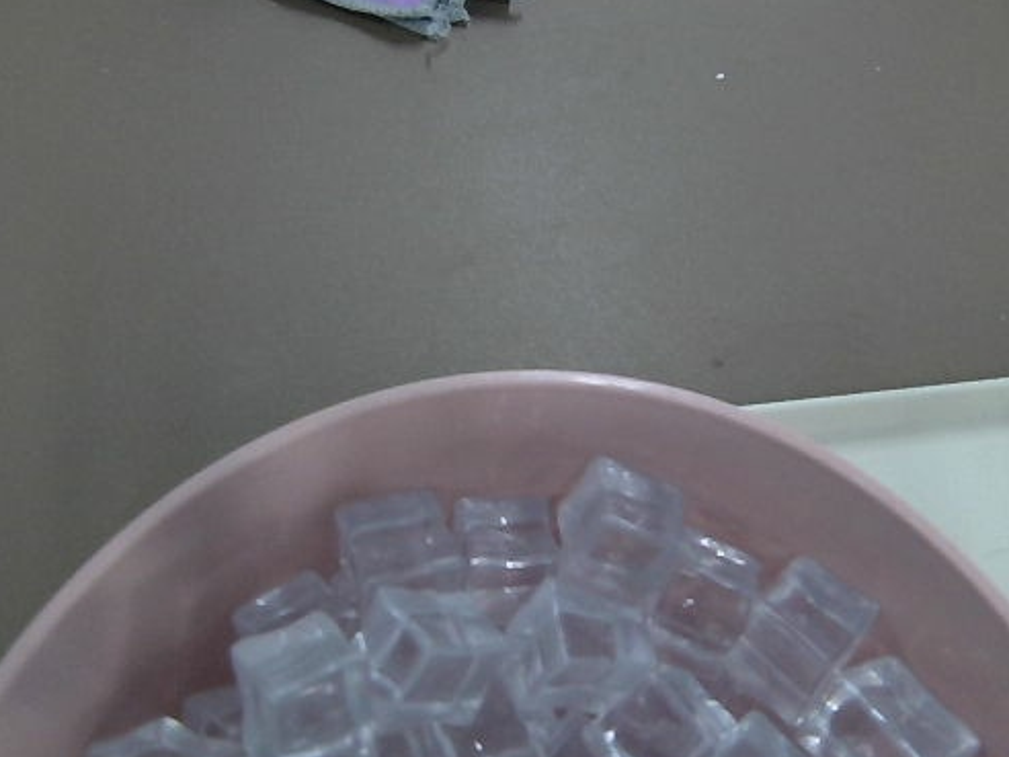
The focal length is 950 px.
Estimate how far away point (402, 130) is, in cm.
34.1
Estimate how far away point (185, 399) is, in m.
0.289
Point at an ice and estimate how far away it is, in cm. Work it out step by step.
Pixel: (809, 622)
Edges: (750, 695), (840, 583)
Span in pixels = √((840 - 750)² + (695 - 583)²) = 144 px
True span ≈ 3.0 cm
Distance = focal length × true span / span in pixels = 950 × 3.0 / 144 = 19.8 cm
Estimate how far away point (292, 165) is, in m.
0.331
